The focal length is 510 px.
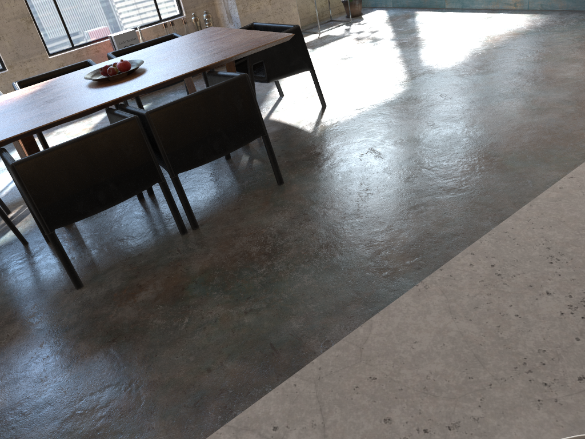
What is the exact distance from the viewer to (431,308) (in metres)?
0.82

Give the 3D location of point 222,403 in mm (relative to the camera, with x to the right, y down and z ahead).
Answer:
(-267, 702, 1935)

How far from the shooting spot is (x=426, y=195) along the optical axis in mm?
2919

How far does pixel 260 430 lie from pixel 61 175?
7.67 ft

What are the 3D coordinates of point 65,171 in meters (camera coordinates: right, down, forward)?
(-1.19, -0.25, 2.65)

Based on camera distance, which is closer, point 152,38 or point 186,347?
point 186,347

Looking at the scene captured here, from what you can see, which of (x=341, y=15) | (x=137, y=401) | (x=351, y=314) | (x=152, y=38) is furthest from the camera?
(x=341, y=15)

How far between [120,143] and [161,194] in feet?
2.83

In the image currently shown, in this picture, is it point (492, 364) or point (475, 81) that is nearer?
point (492, 364)

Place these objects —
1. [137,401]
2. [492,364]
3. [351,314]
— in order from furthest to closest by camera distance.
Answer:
[351,314] → [137,401] → [492,364]

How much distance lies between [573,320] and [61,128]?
5717 millimetres

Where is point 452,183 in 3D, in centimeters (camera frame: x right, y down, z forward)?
(94, -21, 298)

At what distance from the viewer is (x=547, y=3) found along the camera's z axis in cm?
572

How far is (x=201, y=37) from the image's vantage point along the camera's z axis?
4304mm

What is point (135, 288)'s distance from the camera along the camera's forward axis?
269cm

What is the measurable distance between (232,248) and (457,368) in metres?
2.21

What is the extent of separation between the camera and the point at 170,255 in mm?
2898

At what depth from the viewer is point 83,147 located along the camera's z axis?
268 cm

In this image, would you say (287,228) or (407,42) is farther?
(407,42)

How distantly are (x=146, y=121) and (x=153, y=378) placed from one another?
4.73 ft

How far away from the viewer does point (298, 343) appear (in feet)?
6.97

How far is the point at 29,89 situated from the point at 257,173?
1884 mm

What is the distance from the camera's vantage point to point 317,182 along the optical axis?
3.31 m
